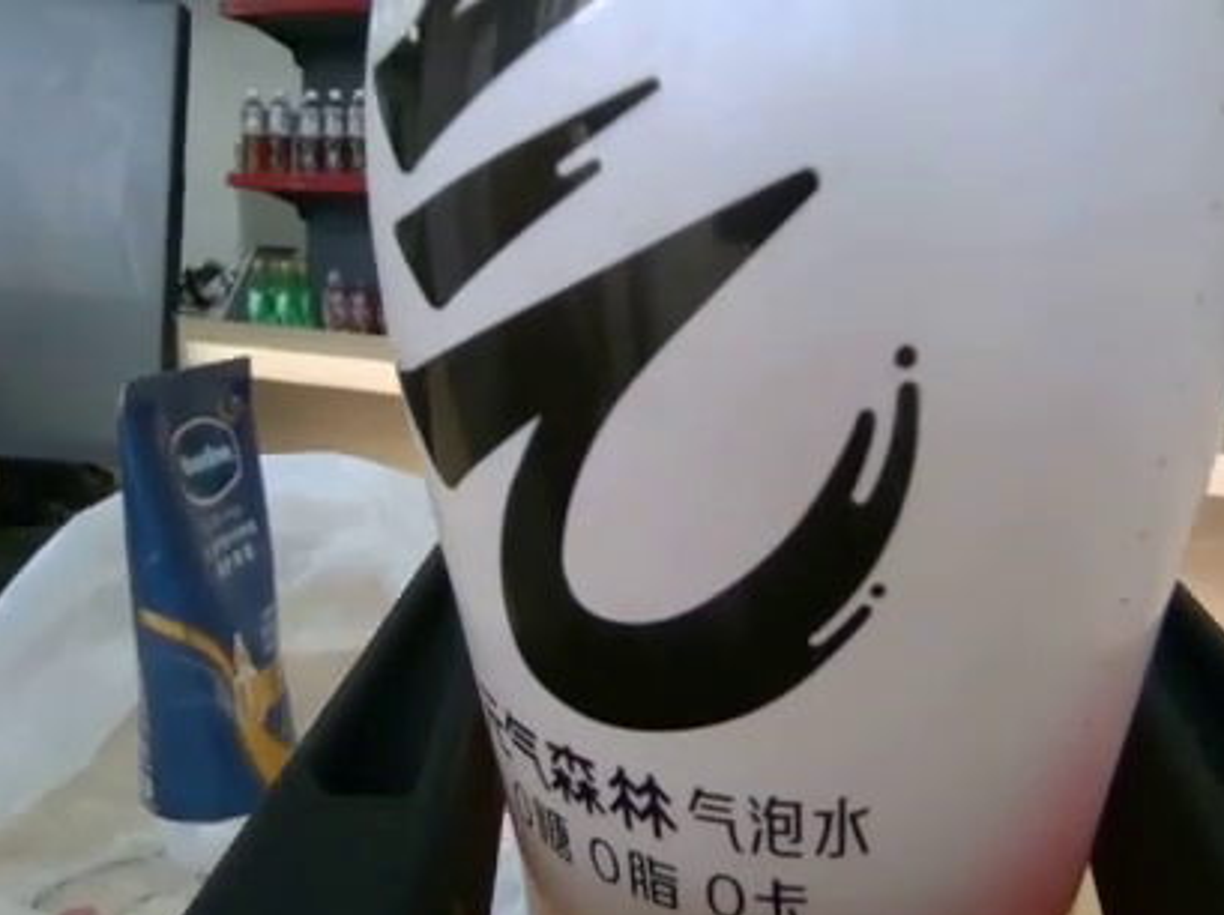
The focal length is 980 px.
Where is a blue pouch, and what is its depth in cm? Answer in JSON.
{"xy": [216, 716], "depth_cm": 36.4}
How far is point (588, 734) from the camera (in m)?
0.073
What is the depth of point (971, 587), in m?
0.064
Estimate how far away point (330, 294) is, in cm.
220.7
